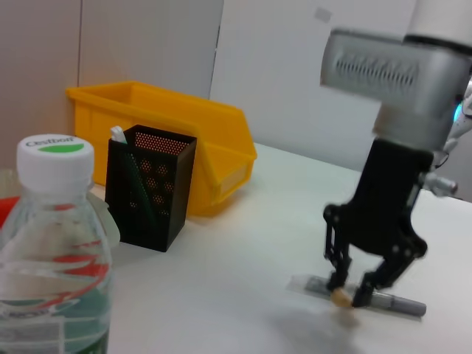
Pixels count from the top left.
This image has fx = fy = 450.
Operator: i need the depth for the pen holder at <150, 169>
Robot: 44.0 centimetres
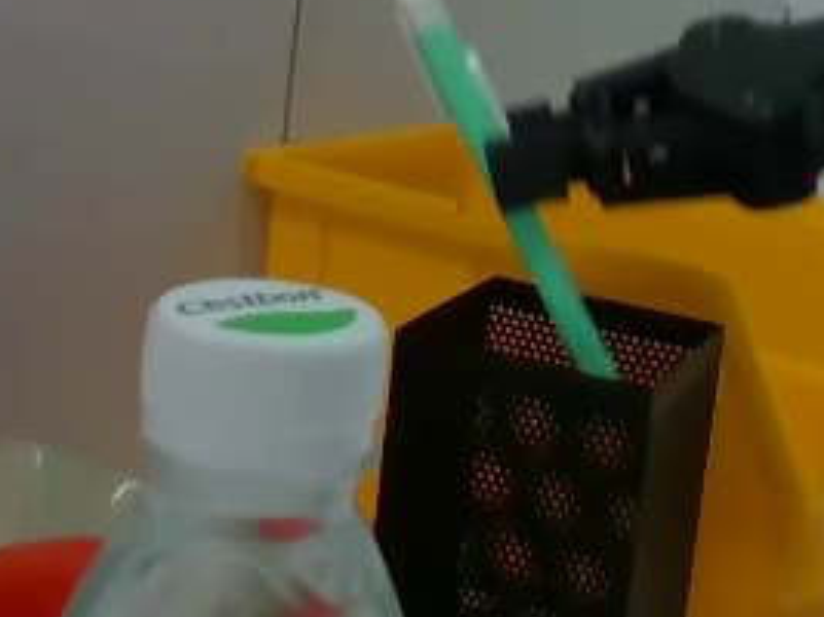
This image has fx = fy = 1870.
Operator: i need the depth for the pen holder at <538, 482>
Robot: 47.7 centimetres
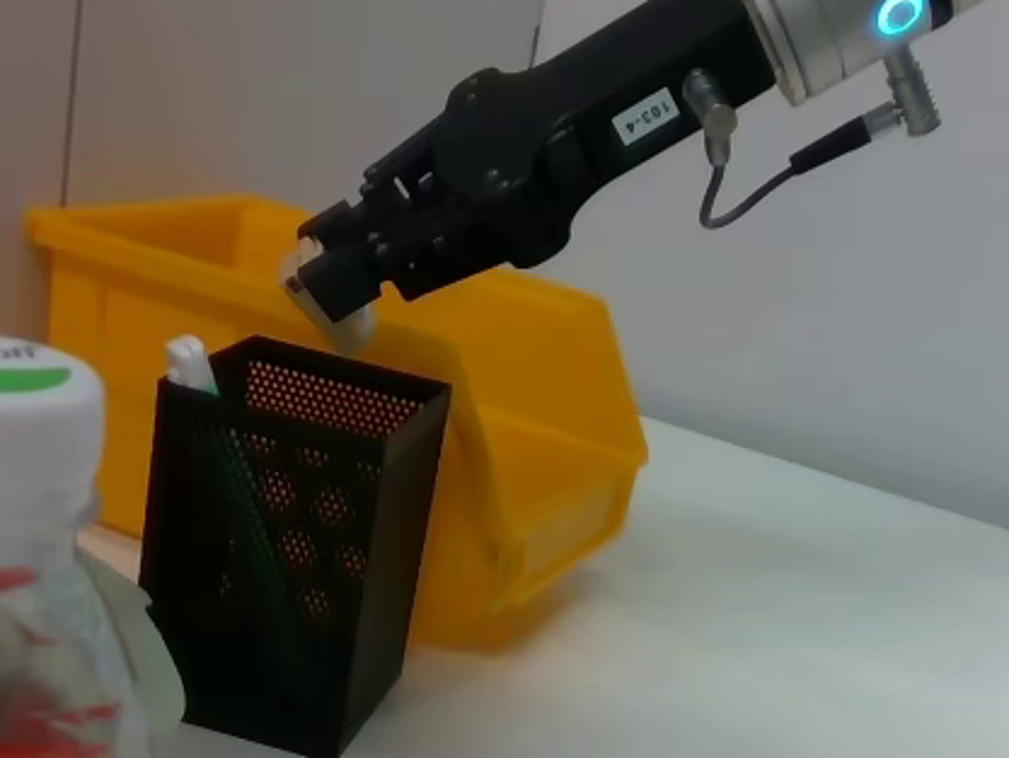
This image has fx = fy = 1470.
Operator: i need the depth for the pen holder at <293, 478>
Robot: 43.4 centimetres
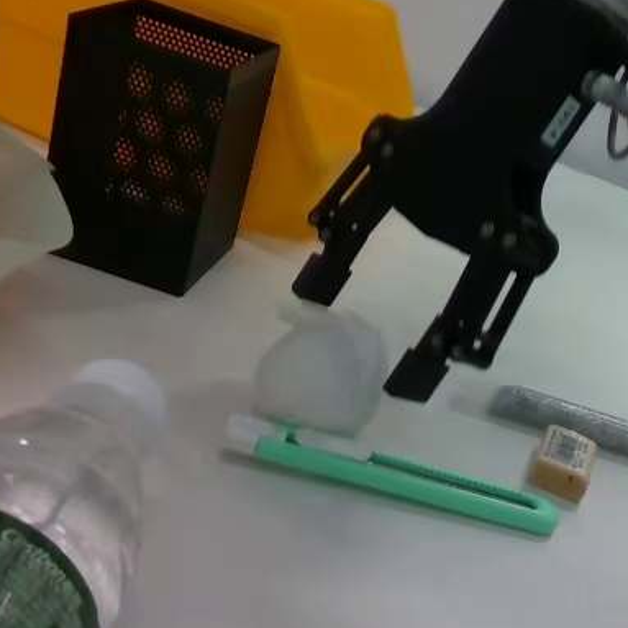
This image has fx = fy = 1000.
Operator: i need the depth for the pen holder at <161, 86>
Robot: 42.0 centimetres
